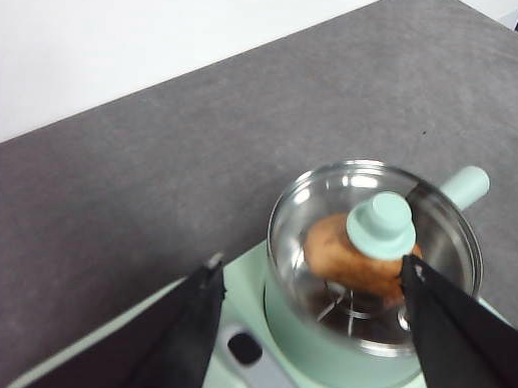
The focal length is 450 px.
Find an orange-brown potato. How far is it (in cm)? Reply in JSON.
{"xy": [332, 257], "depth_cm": 33.6}
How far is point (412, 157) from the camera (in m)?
0.60
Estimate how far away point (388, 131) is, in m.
0.63
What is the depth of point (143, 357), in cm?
7.8
